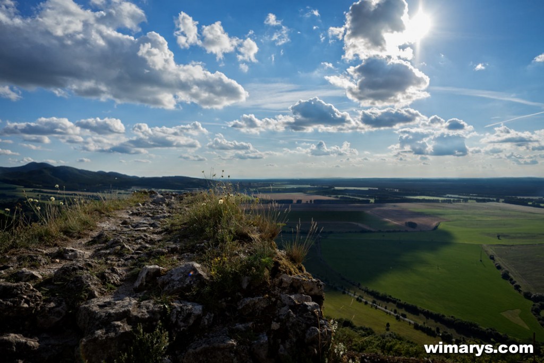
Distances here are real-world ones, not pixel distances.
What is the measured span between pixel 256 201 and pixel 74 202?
8.10 metres

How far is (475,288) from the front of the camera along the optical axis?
53.7m

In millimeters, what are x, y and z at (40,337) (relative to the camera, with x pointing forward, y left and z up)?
(3094, 2727, -1827)

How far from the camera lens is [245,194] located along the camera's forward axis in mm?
8727

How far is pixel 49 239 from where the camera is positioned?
20.3 ft

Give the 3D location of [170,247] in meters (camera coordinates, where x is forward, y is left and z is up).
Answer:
(5.71, 2.21, -1.42)

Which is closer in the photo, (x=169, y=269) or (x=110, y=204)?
(x=169, y=269)

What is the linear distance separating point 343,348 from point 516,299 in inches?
2593

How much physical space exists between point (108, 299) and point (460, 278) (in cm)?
7288

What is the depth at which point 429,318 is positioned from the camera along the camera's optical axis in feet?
144

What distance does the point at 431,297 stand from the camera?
51.4m

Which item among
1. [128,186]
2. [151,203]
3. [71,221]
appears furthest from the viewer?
[128,186]

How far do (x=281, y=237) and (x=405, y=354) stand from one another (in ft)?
11.3

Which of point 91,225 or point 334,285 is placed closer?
point 91,225

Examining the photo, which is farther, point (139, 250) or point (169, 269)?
point (139, 250)

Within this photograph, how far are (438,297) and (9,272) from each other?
6347 cm

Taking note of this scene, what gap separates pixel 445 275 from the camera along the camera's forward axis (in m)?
60.2

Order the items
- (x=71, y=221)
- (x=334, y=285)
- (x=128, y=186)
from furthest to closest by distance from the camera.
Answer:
(x=334, y=285), (x=128, y=186), (x=71, y=221)

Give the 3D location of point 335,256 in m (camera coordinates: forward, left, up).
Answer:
(72.06, -17.39, -20.59)

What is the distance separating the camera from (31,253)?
5129mm

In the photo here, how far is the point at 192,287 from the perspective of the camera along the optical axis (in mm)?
3795

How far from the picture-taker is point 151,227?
26.6ft

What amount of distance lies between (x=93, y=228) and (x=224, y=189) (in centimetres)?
394
